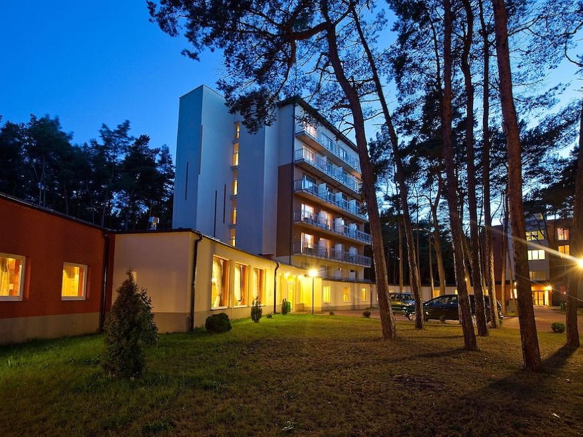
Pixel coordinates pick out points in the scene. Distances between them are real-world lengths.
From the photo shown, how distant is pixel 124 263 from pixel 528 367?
431 inches

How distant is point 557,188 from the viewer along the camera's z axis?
1929 centimetres

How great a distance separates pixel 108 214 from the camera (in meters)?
36.5

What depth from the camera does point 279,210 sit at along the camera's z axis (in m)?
30.7

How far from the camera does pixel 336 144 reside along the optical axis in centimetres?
3639

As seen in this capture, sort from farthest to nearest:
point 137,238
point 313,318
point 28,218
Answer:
point 313,318 > point 137,238 > point 28,218

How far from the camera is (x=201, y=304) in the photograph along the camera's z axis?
12.6 m

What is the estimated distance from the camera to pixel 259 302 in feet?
62.6

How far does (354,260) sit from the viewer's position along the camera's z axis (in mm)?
38785

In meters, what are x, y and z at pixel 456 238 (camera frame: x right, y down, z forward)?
(4.60, 0.55, 10.88)

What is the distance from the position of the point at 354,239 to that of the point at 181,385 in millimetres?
34292

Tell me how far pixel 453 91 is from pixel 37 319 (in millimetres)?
15839

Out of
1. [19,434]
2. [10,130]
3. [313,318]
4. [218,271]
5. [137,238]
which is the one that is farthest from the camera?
[10,130]

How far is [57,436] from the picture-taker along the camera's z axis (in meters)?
3.73

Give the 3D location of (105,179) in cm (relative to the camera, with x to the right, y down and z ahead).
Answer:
(-1592, -331, 3299)

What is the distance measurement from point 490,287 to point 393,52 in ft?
36.0

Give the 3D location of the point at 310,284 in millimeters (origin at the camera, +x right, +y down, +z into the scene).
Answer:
(1398, 4894, 28734)

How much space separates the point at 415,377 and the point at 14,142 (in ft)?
104

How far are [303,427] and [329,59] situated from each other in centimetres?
1146

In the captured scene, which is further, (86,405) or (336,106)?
(336,106)

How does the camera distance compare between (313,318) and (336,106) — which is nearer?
(336,106)

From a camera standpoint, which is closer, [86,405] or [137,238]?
[86,405]

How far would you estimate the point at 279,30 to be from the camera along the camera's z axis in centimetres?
1161
